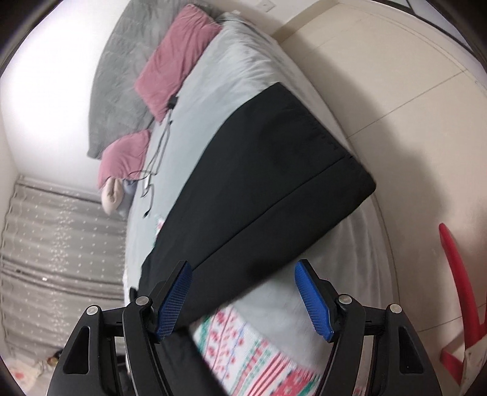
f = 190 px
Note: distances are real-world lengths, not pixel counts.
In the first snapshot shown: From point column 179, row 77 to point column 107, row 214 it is 226.6 cm.
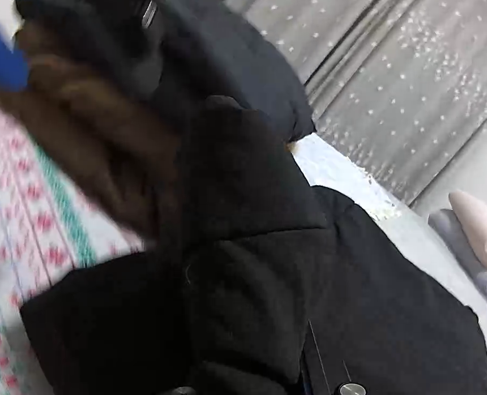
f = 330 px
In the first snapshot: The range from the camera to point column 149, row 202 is 67.0 cm.
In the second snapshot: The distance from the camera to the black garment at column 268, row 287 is 9.1 cm.
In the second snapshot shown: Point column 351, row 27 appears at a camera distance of 187.1 cm.
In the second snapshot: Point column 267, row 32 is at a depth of 189.8 cm.
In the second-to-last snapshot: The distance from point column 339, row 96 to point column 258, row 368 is 81.5 cm.
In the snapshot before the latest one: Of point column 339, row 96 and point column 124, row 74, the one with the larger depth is point column 124, row 74.
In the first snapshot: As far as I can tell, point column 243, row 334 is 14.2 cm from the camera.
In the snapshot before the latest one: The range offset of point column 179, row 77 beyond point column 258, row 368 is 60.0 cm.
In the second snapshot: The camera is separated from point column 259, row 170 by 10.9 cm.
